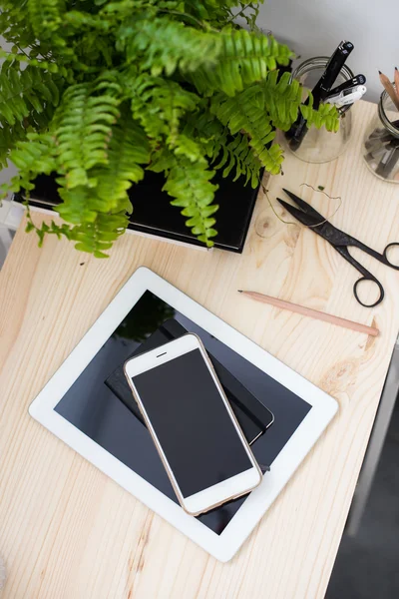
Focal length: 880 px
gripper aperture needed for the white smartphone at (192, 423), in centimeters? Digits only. 8.3
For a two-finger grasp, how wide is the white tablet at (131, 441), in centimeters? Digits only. 19.6
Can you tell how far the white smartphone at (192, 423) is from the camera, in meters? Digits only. 0.877
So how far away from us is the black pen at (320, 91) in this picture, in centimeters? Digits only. 87.6
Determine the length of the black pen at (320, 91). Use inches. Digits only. 4.6
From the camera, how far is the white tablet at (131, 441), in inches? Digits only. 34.9
